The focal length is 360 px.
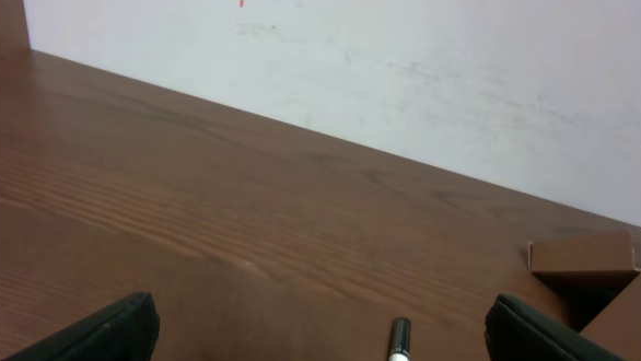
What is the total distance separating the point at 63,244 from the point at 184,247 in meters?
0.097

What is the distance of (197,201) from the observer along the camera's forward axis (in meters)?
0.391

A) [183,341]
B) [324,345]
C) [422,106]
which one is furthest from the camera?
[422,106]

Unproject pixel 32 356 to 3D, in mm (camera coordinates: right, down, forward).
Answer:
(-50, 31, 60)

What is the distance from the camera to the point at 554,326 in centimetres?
7.4

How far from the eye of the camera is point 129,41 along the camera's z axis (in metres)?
0.604

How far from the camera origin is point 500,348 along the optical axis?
0.285 feet

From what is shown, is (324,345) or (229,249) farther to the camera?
(229,249)

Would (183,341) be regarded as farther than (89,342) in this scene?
Yes

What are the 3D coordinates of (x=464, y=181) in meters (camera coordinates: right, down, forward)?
(0.248, 0.001, 0.613)

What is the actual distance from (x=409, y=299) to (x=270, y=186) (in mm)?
214

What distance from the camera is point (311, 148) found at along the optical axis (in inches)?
22.43

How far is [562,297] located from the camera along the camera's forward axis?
0.405 metres

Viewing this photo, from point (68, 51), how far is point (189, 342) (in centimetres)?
62.2

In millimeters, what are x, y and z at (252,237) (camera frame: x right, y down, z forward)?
(-70, 59, 364)

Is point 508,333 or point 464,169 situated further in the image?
point 464,169

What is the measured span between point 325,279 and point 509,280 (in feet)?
0.747

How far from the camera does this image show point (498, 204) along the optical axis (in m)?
0.568

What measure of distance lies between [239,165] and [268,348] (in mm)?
265

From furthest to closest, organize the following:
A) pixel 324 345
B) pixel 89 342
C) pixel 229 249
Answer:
pixel 229 249 > pixel 324 345 > pixel 89 342

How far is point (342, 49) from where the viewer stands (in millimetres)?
561

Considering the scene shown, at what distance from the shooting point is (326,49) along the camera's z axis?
56.4 cm

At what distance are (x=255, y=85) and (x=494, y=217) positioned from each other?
17.22 inches
